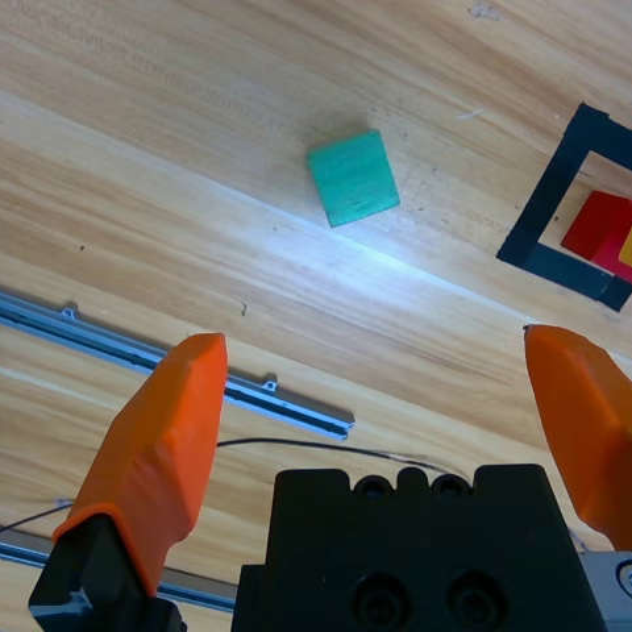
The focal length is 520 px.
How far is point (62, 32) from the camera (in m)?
0.27
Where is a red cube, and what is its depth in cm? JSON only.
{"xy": [599, 231], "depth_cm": 30.2}
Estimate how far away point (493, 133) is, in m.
0.31
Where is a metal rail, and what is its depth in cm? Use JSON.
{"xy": [61, 325], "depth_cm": 31.7}
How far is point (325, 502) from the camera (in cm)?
7.6
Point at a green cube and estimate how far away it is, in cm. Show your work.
Pixel: (350, 170)
Endpoints: (341, 142), (366, 216)
Size in pixels = √((366 - 341)² + (216 - 142)²) = 78 px
Actual size ≈ 4.1 cm
Distance = focal length · actual size / size in pixels = 520 · 4.1 / 78 = 27.3 cm
